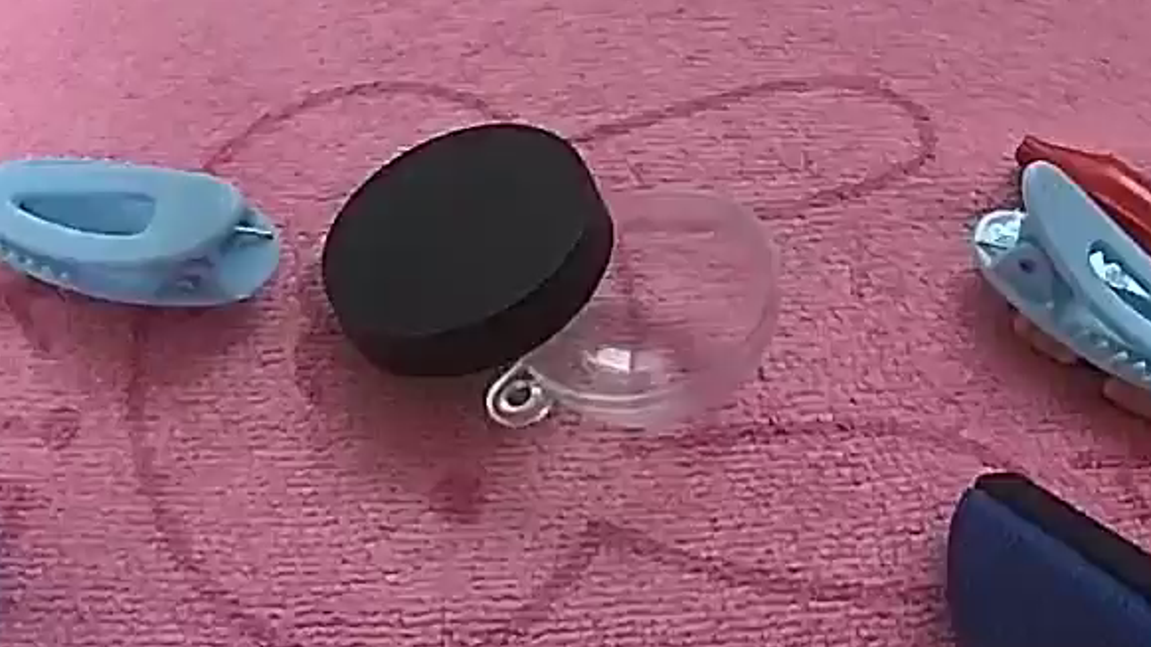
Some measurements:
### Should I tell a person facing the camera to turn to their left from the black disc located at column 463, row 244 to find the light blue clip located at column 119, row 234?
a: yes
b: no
b

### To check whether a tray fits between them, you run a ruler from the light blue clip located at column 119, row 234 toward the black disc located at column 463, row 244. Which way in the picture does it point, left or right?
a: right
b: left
a

